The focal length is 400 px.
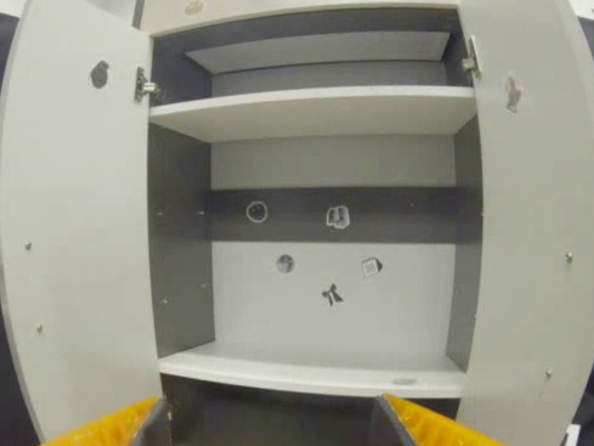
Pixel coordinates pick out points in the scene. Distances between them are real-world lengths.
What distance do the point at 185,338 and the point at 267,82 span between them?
1.960 feet

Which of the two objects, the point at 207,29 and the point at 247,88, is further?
the point at 247,88

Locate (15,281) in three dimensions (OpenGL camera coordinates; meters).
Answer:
(-0.248, -0.054, -0.275)

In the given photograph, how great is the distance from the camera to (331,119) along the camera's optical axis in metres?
0.59

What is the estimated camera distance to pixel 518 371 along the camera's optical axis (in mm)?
282

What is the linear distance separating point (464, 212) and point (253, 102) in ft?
1.29

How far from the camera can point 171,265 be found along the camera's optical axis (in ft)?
2.05

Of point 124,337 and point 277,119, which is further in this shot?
point 277,119

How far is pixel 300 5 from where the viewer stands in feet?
1.54

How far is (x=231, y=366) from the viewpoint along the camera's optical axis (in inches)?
23.33

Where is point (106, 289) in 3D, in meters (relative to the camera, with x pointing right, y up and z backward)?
(-0.227, -0.088, -0.418)

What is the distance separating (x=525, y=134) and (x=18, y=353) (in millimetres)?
499

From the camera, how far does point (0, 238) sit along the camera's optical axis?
0.26 meters

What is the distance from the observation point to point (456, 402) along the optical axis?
0.47m

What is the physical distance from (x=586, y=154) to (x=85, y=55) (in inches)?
19.01

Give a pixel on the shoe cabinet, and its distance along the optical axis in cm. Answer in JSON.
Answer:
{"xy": [323, 173], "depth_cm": 77.9}

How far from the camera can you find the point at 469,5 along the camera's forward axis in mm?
373

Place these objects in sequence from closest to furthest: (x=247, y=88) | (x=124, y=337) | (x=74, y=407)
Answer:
(x=74, y=407) → (x=124, y=337) → (x=247, y=88)
